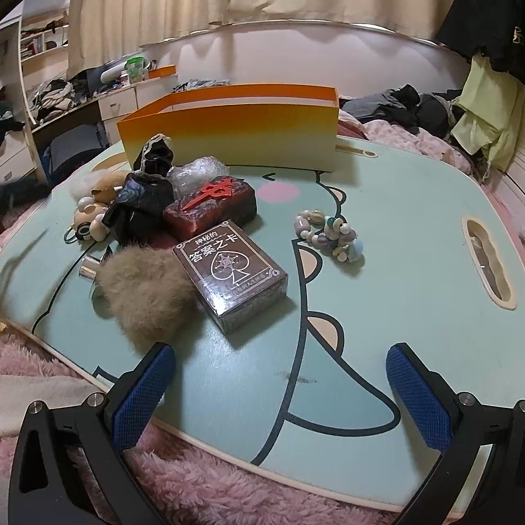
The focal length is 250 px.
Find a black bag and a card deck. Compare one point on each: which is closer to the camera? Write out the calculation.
Black bag: pixel (140, 200), depth ~ 14.1 cm
Card deck: pixel (232, 272), depth ~ 12.0 cm
Depths: 12.0 < 14.1
Closer to the camera: card deck
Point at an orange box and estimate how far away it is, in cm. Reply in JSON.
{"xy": [236, 123], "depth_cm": 19.1}
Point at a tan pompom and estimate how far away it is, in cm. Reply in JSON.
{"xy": [144, 294], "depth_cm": 10.1}
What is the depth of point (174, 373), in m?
0.104
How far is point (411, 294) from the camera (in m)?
0.134
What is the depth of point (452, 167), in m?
0.260
